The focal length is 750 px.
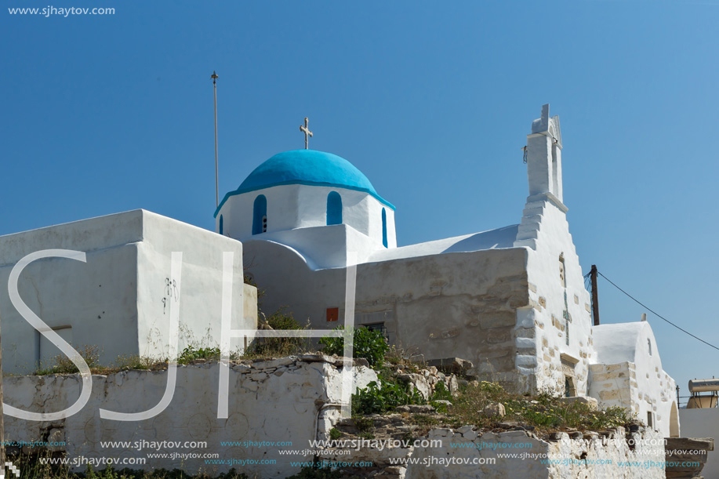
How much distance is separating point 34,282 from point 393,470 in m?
6.51

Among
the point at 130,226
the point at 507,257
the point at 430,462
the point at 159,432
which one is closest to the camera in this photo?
the point at 430,462

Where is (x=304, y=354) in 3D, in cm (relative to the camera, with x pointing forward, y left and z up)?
(838, 61, -129)

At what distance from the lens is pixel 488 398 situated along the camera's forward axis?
9.41m

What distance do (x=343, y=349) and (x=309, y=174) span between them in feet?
24.3

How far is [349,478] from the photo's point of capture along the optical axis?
299 inches

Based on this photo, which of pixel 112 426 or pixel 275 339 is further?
pixel 275 339

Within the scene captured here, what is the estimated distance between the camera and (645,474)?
952 cm

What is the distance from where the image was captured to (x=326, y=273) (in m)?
14.1

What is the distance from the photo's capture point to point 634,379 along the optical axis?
1458cm

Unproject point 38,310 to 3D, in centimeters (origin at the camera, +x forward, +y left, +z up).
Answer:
(1092, 466, -104)

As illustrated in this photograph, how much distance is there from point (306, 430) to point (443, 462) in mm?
1557

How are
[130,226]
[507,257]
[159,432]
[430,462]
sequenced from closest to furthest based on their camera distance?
1. [430,462]
2. [159,432]
3. [130,226]
4. [507,257]

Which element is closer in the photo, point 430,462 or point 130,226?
point 430,462

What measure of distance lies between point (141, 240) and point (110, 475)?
3.41m

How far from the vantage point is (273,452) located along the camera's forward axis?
825cm

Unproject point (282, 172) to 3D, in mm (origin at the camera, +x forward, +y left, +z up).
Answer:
(16312, 1667, 1446)

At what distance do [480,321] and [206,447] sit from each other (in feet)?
18.2

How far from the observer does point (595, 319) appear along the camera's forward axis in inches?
944

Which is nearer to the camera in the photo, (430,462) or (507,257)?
(430,462)

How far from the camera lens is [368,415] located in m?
8.26

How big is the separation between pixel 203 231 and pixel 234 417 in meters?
4.01

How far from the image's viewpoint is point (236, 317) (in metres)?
12.3
